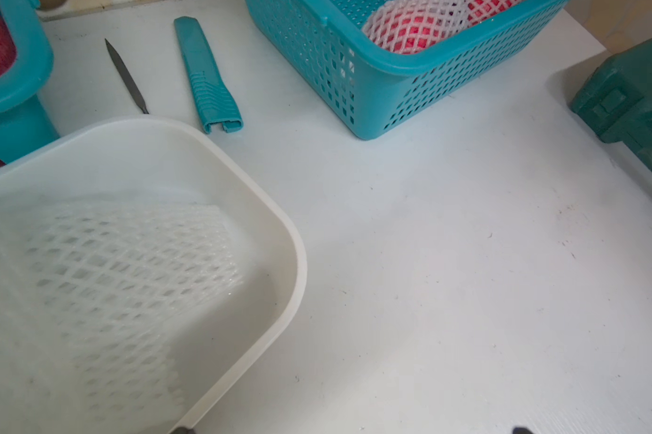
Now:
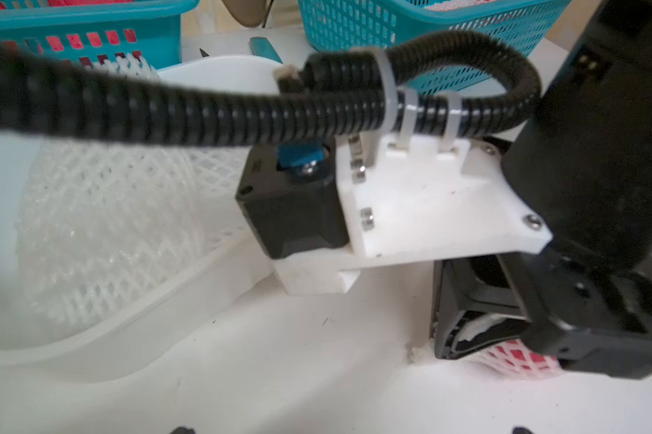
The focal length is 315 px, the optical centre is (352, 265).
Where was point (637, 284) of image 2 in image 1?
moved
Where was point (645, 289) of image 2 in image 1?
moved
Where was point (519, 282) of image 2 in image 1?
moved
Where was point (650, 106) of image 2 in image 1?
moved
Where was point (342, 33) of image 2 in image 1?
[292, 35]
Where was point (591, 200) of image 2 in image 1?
moved
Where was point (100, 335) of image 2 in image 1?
out of view
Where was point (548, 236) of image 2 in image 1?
out of view
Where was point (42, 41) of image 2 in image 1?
out of view
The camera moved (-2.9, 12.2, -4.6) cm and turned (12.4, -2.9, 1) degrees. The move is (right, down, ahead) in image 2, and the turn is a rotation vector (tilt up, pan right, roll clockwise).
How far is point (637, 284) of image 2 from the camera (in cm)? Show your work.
In image 1: it moved, so can't triangulate
Depth by eye ≈ 9.7 cm
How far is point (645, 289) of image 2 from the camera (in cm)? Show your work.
In image 1: it moved, so can't triangulate
Depth by eye ≈ 9.6 cm
